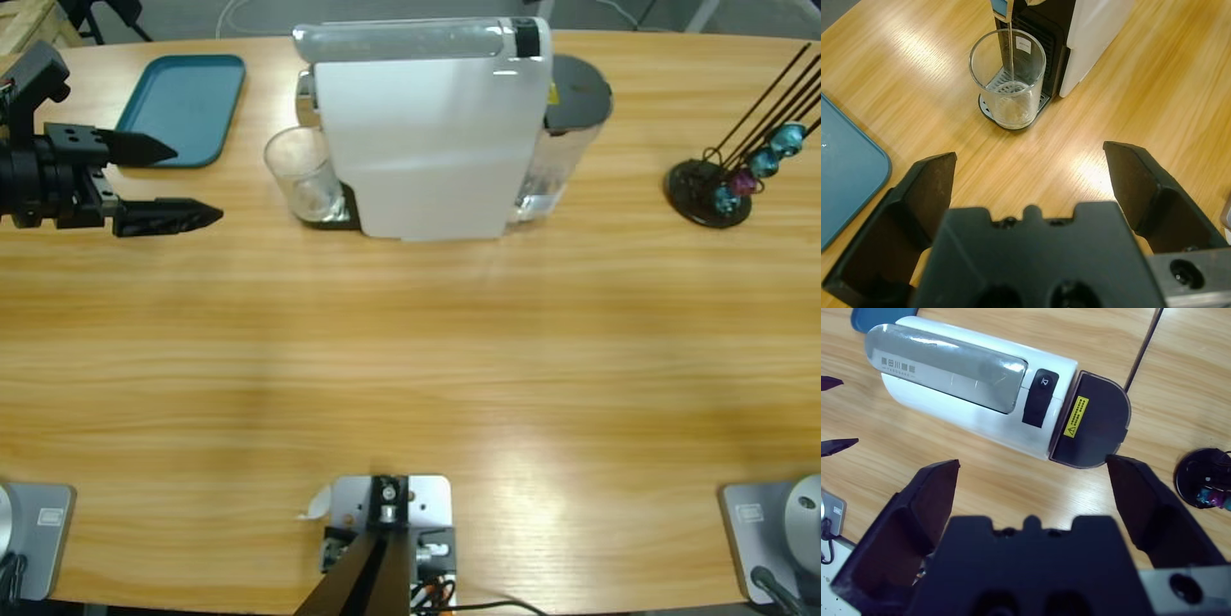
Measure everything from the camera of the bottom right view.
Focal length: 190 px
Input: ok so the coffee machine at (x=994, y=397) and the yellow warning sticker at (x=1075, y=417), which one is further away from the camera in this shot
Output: yellow warning sticker
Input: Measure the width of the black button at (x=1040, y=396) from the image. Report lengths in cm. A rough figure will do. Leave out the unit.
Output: 2
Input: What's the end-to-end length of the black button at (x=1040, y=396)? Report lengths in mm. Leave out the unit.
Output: 47
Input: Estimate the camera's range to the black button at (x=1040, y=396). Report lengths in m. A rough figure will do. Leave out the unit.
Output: 0.16
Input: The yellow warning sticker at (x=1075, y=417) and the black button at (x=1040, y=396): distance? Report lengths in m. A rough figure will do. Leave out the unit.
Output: 0.07
